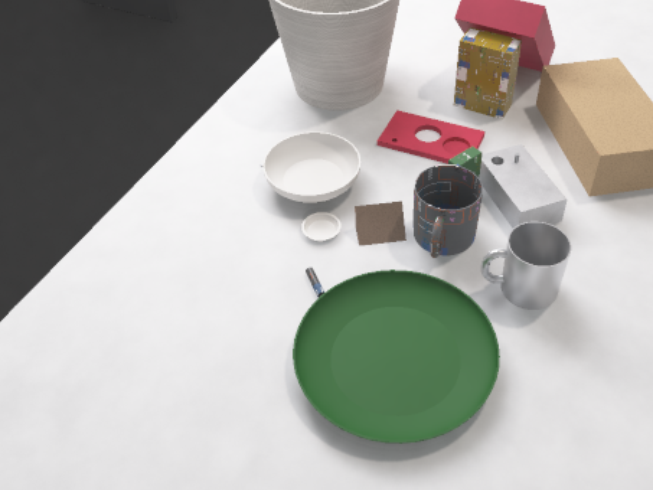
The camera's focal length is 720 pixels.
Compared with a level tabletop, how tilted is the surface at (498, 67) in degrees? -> 90 deg
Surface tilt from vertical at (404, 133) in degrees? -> 89 deg
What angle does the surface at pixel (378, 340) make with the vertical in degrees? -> 90 deg
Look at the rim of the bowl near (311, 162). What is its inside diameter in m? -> 0.130m
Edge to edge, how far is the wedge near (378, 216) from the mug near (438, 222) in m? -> 0.011m
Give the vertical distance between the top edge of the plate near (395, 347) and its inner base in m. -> 0.020m
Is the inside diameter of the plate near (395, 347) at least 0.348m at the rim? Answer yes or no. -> no
